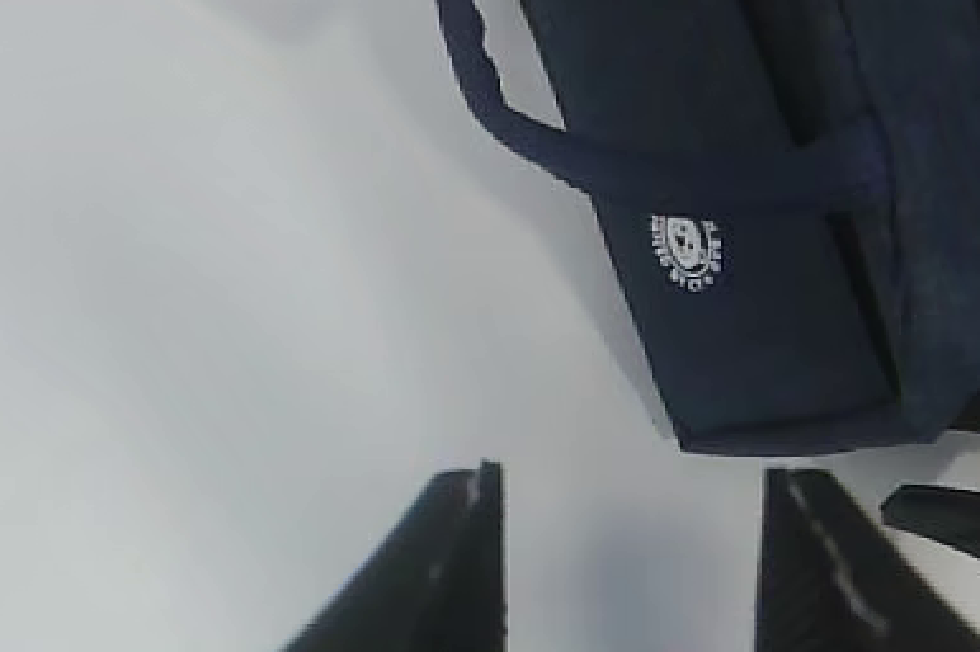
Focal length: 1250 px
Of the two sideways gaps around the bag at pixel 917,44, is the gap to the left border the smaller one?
no
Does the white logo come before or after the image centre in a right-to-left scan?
before
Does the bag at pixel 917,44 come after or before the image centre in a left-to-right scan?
after
